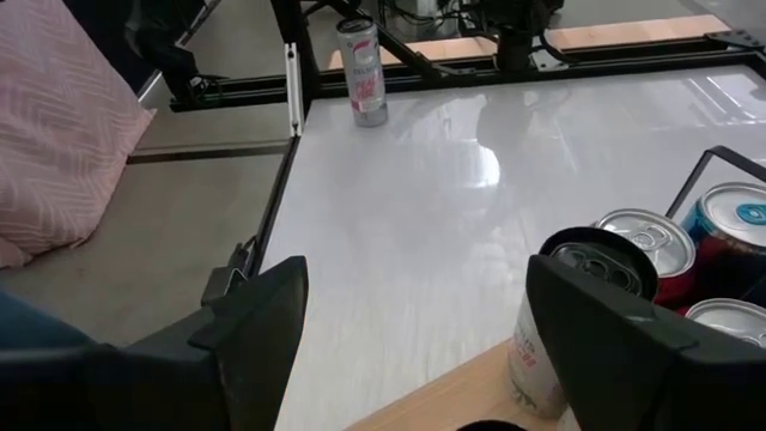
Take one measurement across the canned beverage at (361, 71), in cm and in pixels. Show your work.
Real span ≈ 5.7 cm
Edges: (344, 74), (382, 69)
Span in pixels = sqrt((382 - 344)^2 + (74 - 69)^2) = 38 px
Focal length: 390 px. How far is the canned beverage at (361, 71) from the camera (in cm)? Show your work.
Depth = focal length * real span / span in pixels = 390 * 5.7 / 38 = 58.5 cm
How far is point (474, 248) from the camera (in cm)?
45.6
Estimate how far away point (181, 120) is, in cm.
243.5
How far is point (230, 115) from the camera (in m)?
2.40
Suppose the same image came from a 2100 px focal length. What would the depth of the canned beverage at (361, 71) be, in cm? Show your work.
Depth = focal length * real span / span in pixels = 2100 * 5.7 / 38 = 315.0 cm
